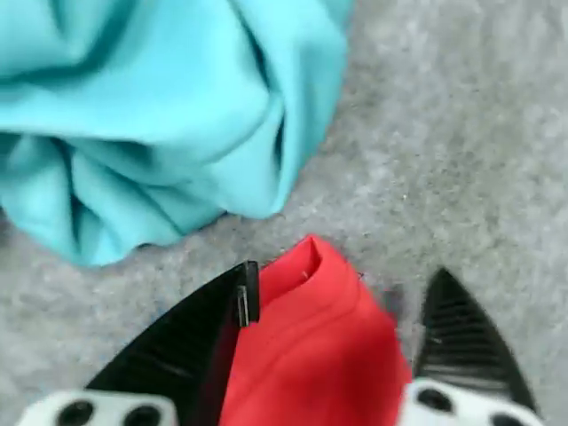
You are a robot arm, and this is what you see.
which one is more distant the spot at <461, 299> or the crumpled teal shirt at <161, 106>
Between the spot at <461, 299> and the crumpled teal shirt at <161, 106>, the one lying at greater depth is the spot at <461, 299>.

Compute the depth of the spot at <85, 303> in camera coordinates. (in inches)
The spot at <85, 303> lies at roughly 4.7 in from the camera.

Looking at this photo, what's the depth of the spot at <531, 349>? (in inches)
The camera sees the spot at <531, 349> at a depth of 5.8 in.

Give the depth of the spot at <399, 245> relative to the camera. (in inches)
In this image, the depth of the spot at <399, 245> is roughly 5.2 in.

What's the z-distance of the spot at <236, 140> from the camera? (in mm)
The z-distance from the camera to the spot at <236, 140> is 71 mm.

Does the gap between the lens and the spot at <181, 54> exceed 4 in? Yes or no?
no

